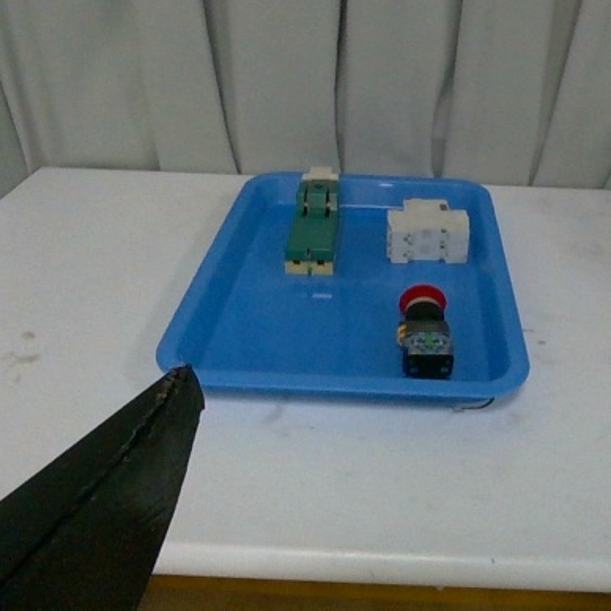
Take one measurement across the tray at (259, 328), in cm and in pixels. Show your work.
True span ≈ 26.2 cm
Edge pixels: (195, 276), (513, 295)
Span in the image = sqrt((513 - 195)^2 + (295 - 276)^2) = 319 px
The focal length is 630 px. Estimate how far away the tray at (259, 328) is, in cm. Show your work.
Distance from the camera = focal length * true span / span in the image = 630 * 26.2 / 319 = 51.7 cm
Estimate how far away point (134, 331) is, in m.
0.509
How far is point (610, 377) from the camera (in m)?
0.478
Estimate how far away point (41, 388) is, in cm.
45.4
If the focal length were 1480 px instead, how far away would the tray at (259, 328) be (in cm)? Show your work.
Distance from the camera = focal length * true span / span in the image = 1480 * 26.2 / 319 = 121.6 cm
